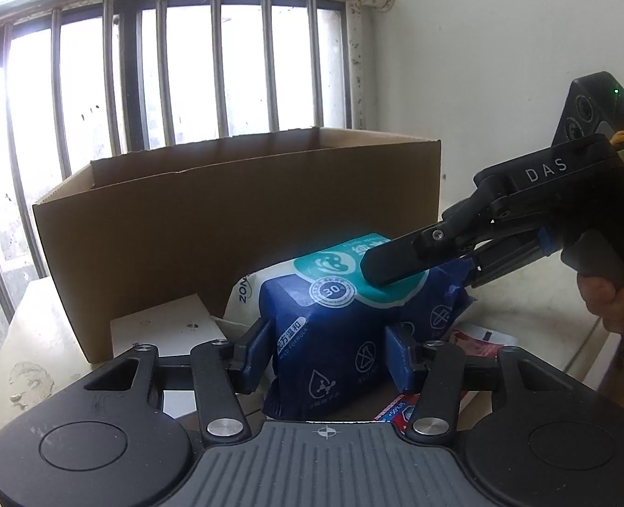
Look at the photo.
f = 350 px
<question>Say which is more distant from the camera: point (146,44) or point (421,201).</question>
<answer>point (146,44)</answer>
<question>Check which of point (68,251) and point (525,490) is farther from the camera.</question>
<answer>point (68,251)</answer>
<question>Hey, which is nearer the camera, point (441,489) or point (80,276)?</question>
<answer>point (441,489)</answer>
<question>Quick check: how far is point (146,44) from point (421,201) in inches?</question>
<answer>28.7 inches</answer>
